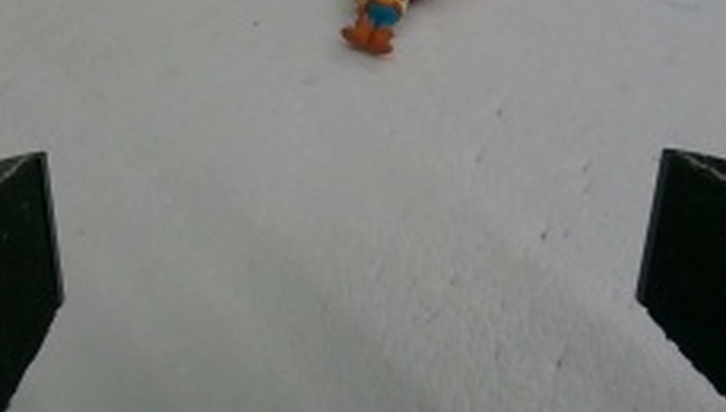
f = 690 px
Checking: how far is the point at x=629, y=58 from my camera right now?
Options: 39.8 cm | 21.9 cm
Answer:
21.9 cm
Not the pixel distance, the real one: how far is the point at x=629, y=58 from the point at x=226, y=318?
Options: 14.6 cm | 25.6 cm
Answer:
14.6 cm
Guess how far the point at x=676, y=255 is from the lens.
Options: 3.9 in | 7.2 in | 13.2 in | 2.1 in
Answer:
3.9 in
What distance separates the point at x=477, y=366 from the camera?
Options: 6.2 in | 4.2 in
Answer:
6.2 in
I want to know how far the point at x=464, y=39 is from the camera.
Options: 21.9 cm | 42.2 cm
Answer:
21.9 cm
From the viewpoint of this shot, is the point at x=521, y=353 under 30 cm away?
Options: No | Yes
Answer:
Yes
